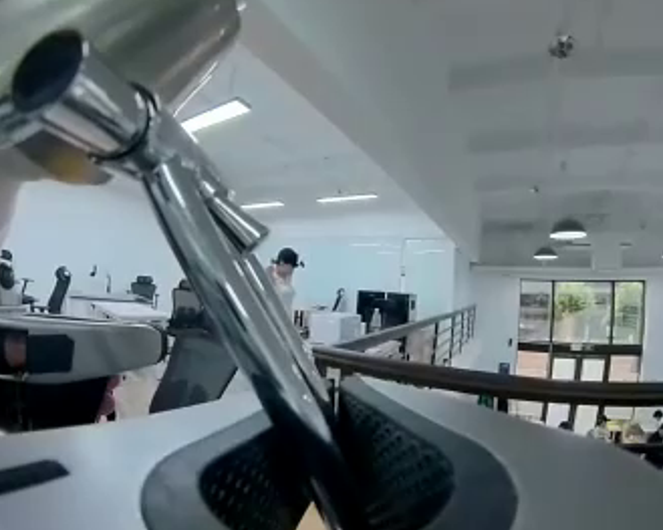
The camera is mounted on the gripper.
Question: Tell me the distance from the camera to the spot at pixel (559,152). (Unit: centimeters)
Answer: 393 cm

Question: Estimate depth: the spot at pixel (605,238). (Unit: centimeters)
Answer: 536 cm

Question: What's the range from the camera to the spot at pixel (355,329) (centimeters)?
Answer: 280 cm

Question: For my depth test, please say which of the spot at pixel (327,305) and the spot at pixel (281,27) is the farther object.
Answer: the spot at pixel (327,305)

Question: Roughly how far is the spot at pixel (355,329) from the spot at pixel (281,27) in the actual scene (centimeters)?
Answer: 242 cm

Question: What's the camera depth reading for the spot at pixel (500,59) (centimeters)?
Answer: 250 cm

Question: Please give distance of the spot at pixel (559,152) from the spot at pixel (500,59). (Unit: centimeters)
Answer: 237 cm

Question: Next, the distance between the spot at pixel (327,305) and the spot at pixel (605,238). (Unit: centimeters)
Answer: 636 cm

